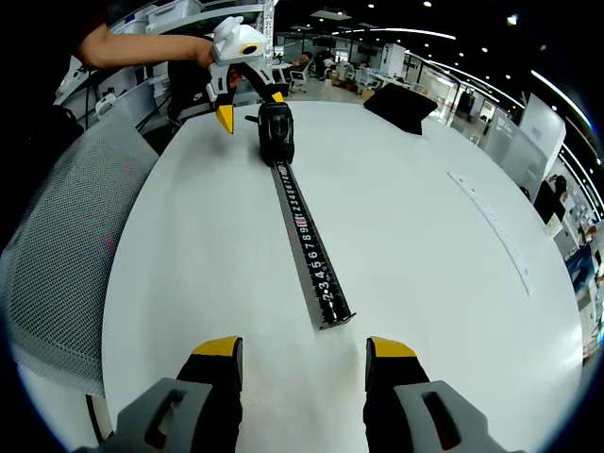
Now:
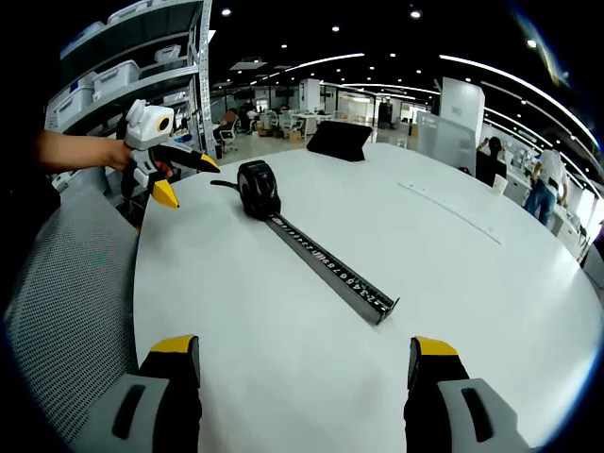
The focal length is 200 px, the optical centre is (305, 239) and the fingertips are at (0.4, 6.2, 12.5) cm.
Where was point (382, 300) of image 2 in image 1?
[338, 304]
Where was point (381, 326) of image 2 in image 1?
[324, 333]
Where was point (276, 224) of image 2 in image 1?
[279, 173]
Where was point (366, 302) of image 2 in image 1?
[318, 299]
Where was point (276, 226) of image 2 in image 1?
[278, 176]
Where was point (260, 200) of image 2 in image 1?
[271, 144]
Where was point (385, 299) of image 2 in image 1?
[343, 305]
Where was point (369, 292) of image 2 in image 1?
[330, 287]
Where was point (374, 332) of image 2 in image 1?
[314, 338]
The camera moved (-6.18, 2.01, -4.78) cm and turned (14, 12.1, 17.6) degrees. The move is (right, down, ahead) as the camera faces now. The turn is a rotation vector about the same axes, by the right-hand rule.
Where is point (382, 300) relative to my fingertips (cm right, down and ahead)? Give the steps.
Same point in image 1: (338, 304)
Lens distortion: too large to triangulate
Estimated depth: about 18.3 cm
Right of the camera: about 7.6 cm
Down from the camera: about 6.1 cm
From the fingertips = (right, down, depth) - fingertips = (7.6, 6.1, 18.3) - (0.4, 6.2, 12.5) = (7.2, -0.1, 5.8) cm
Would closing now pinch that exact spot? no
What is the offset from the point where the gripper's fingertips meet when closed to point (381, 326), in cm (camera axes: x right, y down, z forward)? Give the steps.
Same point in image 1: (324, 333)
Lens distortion: significant, but it mostly cancels in the depth
With the camera's turn undone = (324, 333) rotated by (-14, -12.1, -17.6) degrees = (322, 394)
Parallax in y = 394 - 326 = 68 px
Pixels from centre = 394 - 239 = 155 px
Depth = (focal length * move down - pixels from centre * move ahead) / parallax = (200 * 2.01 - 155 * (-4.78)) / 68 = (402 - (-740.9)) / 68 = 1142.9 / 68 = 16.8 cm
Right of the camera: about 7.2 cm
Down from the camera: about 8.2 cm
From the fingertips = (right, down, depth) - fingertips = (7.2, 8.2, 16.8) - (0.4, 6.2, 12.5) = (6.8, 2.0, 4.3) cm
Would closing now pinch that exact spot? no
